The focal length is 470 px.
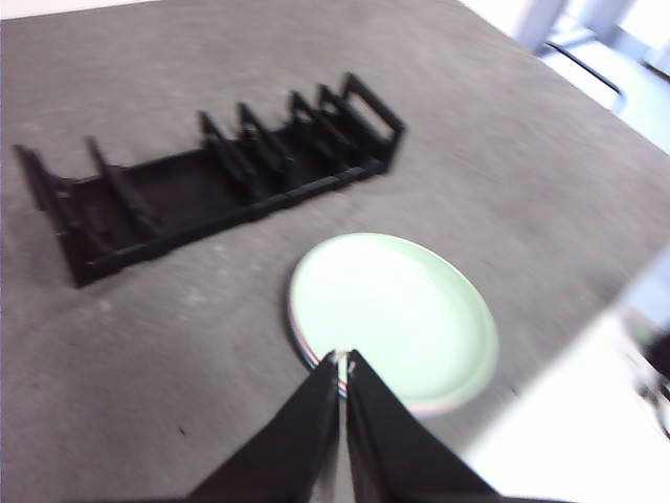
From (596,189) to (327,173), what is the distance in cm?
43.4

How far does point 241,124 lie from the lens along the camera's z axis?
0.58m

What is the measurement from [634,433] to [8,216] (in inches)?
26.47

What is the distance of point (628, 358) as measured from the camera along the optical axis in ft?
1.81

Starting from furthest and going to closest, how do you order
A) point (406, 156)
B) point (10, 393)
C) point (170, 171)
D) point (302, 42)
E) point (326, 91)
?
point (302, 42) > point (406, 156) > point (326, 91) > point (170, 171) > point (10, 393)

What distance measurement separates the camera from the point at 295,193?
55.9 centimetres

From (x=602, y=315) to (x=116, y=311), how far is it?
0.54 metres

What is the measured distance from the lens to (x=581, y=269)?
62.2 cm

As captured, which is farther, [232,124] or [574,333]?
[232,124]

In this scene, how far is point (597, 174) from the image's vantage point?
30.18 inches

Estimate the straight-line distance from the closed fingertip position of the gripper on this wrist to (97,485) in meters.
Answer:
0.33

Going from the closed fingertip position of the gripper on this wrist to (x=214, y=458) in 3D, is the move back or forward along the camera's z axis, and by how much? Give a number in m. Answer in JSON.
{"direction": "forward", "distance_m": 0.262}

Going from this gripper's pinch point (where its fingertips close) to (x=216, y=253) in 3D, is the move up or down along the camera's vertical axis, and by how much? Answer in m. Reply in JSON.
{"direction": "up", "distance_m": 0.028}

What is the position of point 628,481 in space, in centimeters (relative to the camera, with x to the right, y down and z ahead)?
(27.4, 22.1, 45.7)

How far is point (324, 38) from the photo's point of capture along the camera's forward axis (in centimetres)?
82.8

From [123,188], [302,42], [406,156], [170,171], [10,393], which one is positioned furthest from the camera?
[302,42]

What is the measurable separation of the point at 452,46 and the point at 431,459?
965 mm

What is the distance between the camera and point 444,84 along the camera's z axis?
0.83m

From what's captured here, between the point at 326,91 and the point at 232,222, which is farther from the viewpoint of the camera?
the point at 326,91

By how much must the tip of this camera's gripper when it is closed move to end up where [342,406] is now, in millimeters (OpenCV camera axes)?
(-1, 50, 122)

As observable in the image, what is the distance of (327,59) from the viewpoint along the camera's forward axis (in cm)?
79.0

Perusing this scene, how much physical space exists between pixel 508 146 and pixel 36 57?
686 mm

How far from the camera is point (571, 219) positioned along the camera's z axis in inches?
26.81

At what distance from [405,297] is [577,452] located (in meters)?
0.22

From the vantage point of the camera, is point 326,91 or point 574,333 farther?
point 326,91

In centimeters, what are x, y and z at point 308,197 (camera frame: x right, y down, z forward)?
(-4.3, -6.6, 58.0)

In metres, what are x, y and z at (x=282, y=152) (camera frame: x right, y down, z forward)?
(-0.068, -0.110, 0.529)
